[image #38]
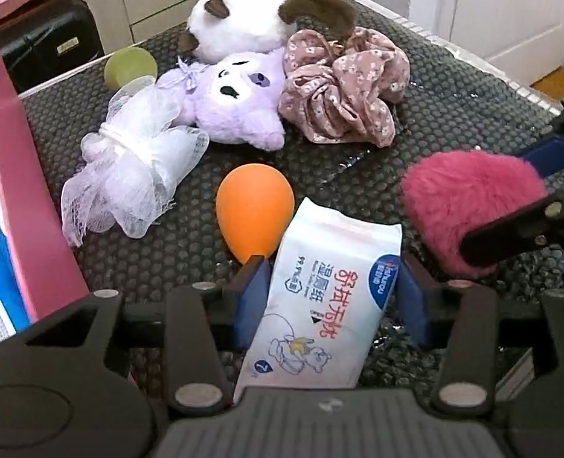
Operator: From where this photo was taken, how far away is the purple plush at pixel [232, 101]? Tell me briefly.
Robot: Its depth is about 26.2 cm.
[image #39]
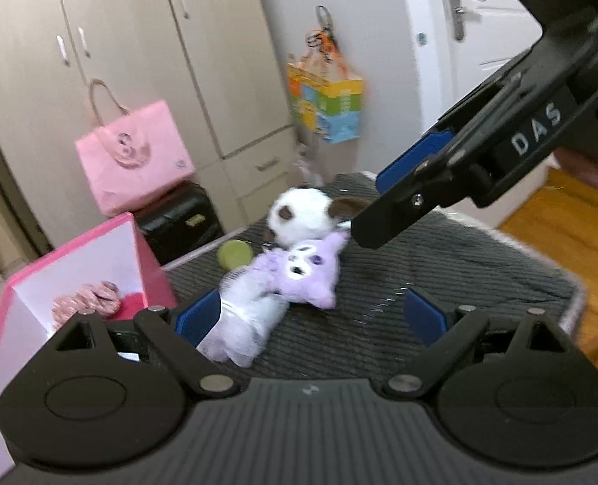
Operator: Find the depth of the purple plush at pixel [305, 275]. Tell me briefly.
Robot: Maybe 30.3 cm.
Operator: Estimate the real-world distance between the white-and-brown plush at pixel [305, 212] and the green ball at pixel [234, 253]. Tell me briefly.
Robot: It's about 9.4 cm.
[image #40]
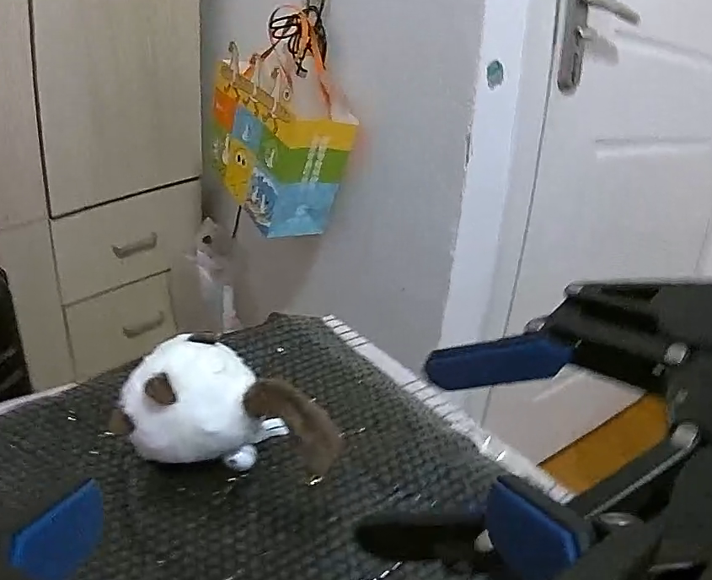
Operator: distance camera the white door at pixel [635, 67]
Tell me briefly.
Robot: I'd say 93.9 cm.
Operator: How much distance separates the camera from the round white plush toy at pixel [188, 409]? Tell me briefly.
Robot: Its depth is about 31.2 cm.
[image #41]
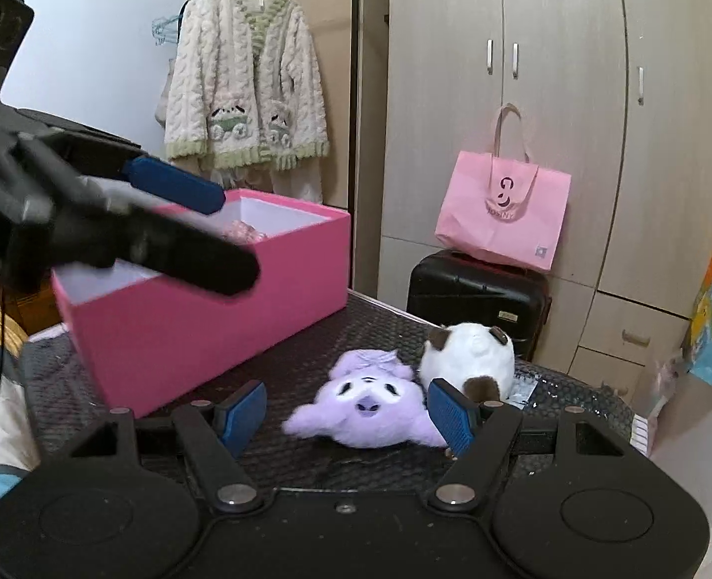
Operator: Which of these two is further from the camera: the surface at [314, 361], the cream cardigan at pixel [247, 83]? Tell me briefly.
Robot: It's the cream cardigan at pixel [247, 83].
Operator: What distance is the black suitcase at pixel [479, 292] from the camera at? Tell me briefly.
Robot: That's 85.6 cm.
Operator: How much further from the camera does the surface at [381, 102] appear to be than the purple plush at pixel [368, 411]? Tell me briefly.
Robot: The surface at [381, 102] is farther by 101.7 cm.
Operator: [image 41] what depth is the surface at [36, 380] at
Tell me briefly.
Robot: I'd estimate 25.5 cm.
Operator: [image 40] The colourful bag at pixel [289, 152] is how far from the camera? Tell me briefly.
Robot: It's 86.9 cm away.
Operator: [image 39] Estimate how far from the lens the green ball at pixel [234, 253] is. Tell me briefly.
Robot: The camera is 36.0 cm from the green ball at pixel [234, 253].
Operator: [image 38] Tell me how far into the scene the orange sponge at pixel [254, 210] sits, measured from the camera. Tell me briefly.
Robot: 21.6 cm or so.
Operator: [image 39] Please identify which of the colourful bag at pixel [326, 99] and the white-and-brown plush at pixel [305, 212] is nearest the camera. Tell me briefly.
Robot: The white-and-brown plush is closest.
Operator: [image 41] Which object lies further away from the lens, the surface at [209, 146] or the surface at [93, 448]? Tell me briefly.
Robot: The surface at [209, 146] is further.
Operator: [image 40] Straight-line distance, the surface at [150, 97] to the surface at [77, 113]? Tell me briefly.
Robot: Around 15.1 cm, point to point.
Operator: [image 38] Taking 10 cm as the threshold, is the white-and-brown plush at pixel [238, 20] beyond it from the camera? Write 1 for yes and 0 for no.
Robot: 1
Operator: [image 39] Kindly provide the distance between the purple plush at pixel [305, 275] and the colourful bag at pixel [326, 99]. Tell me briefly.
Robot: My estimate is 67.9 cm.
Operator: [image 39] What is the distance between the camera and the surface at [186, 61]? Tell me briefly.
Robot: Close to 90.3 cm.
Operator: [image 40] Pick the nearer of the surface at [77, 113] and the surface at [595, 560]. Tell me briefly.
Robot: The surface at [595, 560] is closest.
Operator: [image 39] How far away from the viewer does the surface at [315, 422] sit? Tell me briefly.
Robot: 5.0 cm, roughly.
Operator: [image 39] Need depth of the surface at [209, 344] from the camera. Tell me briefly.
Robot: Depth: 26.5 cm.
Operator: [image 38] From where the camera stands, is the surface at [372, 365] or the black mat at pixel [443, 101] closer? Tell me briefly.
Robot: The surface at [372, 365] sits closer.
